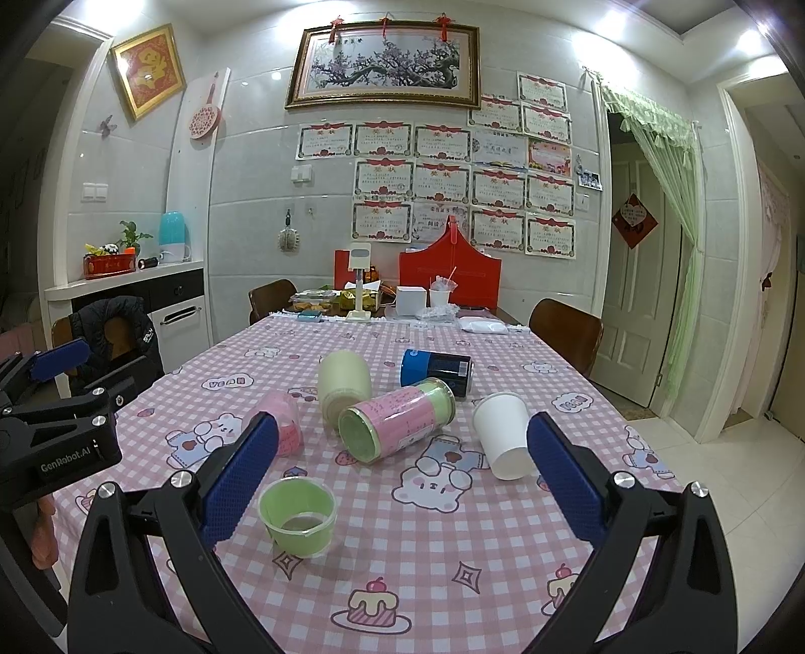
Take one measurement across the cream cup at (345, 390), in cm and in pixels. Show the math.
True size ~ 7.0 cm
Opposite edges: (317, 392), (371, 389)
Apparent size = sqrt((371 - 317)**2 + (392 - 389)**2) = 54 px
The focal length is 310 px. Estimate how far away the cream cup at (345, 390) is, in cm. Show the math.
Depth = focal length * true size / apparent size = 310 * 7.0 / 54 = 40.2 cm
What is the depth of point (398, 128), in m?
1.253
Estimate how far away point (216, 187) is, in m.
1.343
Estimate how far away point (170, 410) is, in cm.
36.1
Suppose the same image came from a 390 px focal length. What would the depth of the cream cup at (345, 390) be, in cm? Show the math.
Depth = focal length * true size / apparent size = 390 * 7.0 / 54 = 50.6 cm
